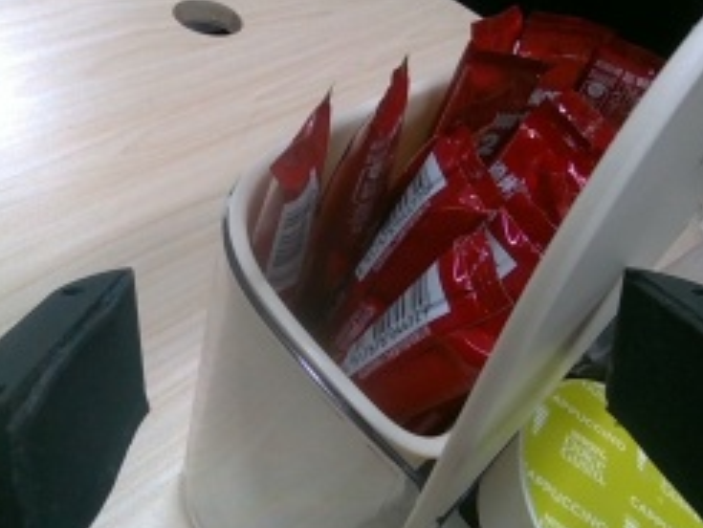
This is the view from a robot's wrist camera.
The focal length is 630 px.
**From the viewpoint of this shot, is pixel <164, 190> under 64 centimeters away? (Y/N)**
Y.

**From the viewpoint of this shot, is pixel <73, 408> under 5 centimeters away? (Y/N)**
N.

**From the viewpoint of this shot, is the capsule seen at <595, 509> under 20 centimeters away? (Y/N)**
Y.

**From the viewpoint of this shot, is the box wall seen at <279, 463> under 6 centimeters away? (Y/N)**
N.

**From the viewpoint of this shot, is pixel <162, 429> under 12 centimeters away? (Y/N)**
N.

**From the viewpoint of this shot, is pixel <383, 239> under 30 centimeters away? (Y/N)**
Y.

